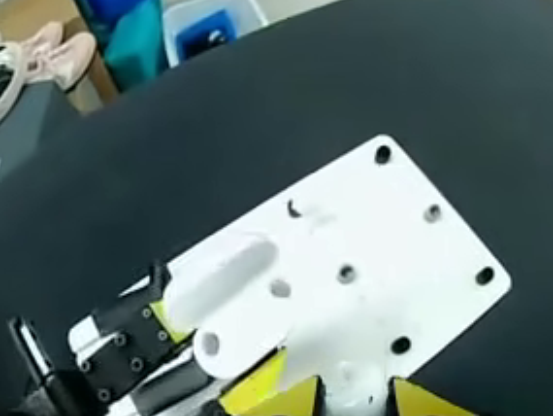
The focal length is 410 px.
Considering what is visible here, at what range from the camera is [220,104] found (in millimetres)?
362

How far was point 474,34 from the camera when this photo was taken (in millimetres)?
388

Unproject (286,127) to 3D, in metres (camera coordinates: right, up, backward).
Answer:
(0.007, 0.068, -0.343)

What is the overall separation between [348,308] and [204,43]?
4.078 feet

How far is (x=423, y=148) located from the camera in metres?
0.324

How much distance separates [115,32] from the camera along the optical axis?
1.111 meters

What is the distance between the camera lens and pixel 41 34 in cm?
75.4

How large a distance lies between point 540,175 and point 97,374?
35.7 cm

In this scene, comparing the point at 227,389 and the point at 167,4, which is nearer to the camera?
the point at 227,389

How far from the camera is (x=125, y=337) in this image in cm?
15.3

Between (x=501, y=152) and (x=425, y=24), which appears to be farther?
(x=425, y=24)

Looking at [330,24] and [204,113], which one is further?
[330,24]

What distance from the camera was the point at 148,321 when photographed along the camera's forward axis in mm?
153

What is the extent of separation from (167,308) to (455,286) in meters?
0.205

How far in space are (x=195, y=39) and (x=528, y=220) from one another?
50.41 inches

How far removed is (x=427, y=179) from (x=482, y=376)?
0.510 ft

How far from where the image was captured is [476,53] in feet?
1.226

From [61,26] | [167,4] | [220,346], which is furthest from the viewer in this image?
[167,4]

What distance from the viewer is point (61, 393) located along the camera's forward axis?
0.457ft

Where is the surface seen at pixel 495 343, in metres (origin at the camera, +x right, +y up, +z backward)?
(0.153, -0.097, -0.250)

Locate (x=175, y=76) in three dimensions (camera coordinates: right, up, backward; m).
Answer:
(-0.103, 0.128, -0.384)

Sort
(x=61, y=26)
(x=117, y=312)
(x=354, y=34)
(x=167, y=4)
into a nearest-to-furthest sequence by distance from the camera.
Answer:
(x=117, y=312), (x=354, y=34), (x=61, y=26), (x=167, y=4)

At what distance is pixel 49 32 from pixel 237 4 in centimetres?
72.4
